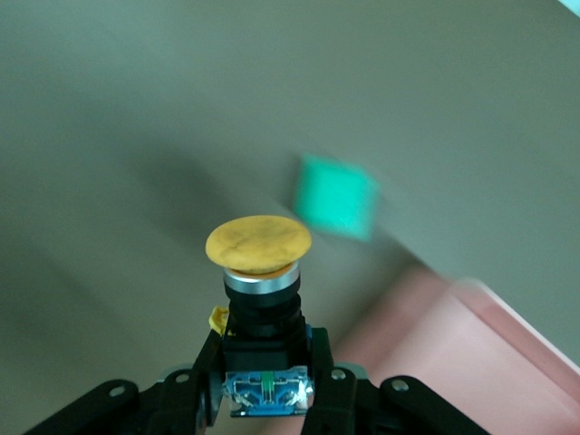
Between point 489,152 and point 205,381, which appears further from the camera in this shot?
point 489,152

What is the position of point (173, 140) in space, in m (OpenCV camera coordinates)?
(-0.107, -0.071, 0.317)

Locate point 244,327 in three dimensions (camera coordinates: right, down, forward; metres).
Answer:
(-0.018, 0.041, 0.132)

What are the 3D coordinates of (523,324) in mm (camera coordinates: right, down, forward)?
(216, 99, 325)

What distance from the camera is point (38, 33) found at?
12.12 inches

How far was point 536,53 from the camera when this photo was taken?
1.025 feet

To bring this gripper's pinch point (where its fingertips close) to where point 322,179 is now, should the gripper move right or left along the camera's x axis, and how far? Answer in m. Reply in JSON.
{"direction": "right", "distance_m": 0.034}

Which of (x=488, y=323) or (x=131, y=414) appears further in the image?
(x=488, y=323)

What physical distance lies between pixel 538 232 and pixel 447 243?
8.7 cm

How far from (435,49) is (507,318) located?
10.05 inches

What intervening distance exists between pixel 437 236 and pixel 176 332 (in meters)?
0.260

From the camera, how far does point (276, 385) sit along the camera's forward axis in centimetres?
13.8

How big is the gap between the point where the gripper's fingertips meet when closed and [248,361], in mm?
32

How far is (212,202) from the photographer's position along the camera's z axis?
32.2cm

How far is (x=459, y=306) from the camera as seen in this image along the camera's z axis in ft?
1.076

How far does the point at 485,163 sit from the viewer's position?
0.320 m

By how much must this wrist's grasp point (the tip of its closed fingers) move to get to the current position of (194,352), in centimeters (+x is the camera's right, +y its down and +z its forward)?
(-8.2, 6.7, 16.9)

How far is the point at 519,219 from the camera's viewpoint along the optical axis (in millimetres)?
323

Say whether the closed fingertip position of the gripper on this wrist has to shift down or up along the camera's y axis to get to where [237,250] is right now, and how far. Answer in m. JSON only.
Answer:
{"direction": "up", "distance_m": 0.049}

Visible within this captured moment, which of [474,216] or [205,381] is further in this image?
[474,216]

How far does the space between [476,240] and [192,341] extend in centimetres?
28.2

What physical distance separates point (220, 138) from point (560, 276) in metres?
0.342

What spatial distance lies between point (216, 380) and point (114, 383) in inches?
1.44

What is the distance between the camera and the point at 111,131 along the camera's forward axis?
31.6 centimetres

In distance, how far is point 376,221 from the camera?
0.323 m
